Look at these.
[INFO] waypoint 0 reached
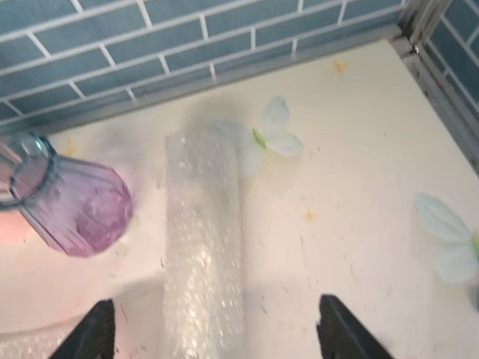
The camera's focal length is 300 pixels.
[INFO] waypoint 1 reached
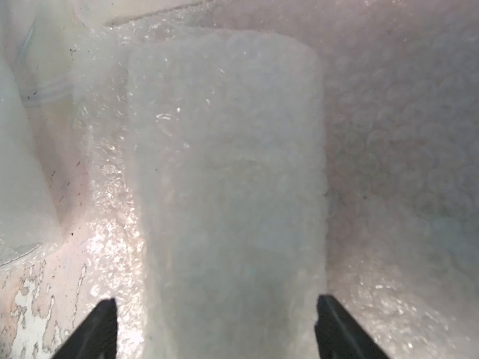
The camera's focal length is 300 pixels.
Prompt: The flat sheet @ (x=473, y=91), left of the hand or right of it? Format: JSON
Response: {"value": "right"}

